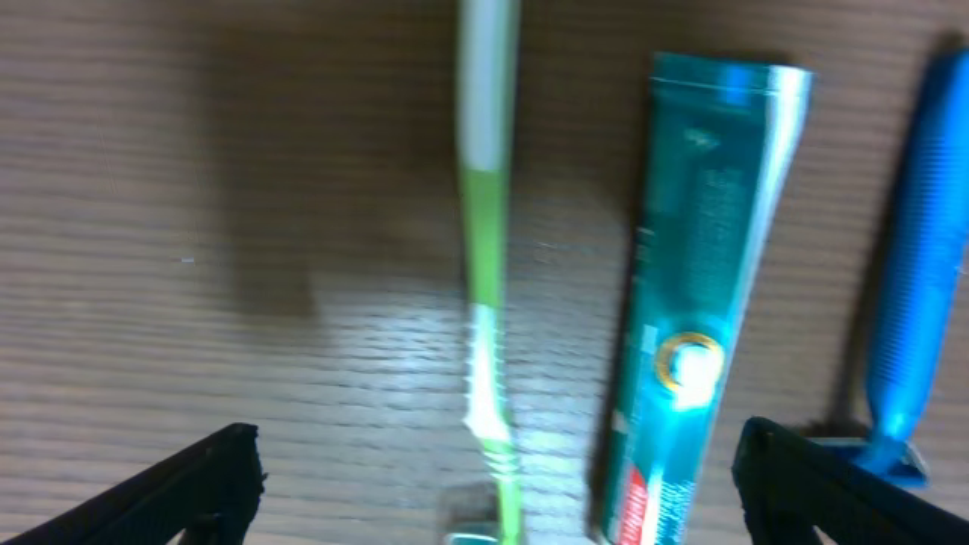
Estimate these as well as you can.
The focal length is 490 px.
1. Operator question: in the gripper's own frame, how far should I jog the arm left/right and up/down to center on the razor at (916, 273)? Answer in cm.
10.5 right; 2.0 up
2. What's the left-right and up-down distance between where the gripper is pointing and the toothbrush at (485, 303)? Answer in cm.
0.0 right; 1.3 up
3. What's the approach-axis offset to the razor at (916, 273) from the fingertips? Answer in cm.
3.6
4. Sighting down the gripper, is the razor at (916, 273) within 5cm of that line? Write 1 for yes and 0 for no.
0
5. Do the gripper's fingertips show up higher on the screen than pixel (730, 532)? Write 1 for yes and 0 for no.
1
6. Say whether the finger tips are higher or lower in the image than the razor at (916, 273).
lower
